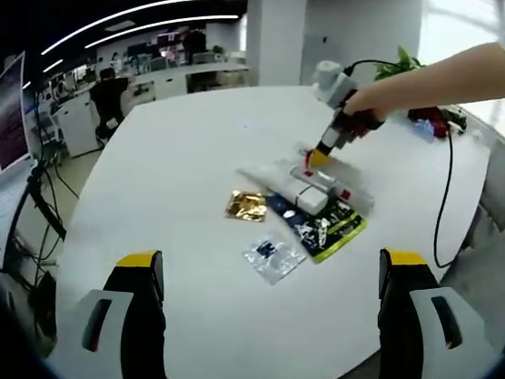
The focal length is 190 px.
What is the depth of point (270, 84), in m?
2.739
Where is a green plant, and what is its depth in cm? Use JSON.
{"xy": [406, 64], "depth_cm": 69.2}
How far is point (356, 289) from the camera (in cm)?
19.4
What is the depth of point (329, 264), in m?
0.229
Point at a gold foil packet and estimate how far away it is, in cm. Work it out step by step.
Position in the image: (246, 205)
Endpoints: (229, 203), (266, 208)
Apparent size = √((266 − 229)² + (208 − 203)²) = 37 px
Physical size ≈ 6.2 cm
Distance = focal length × physical size / apparent size = 190 × 6.2 / 37 = 31.8 cm
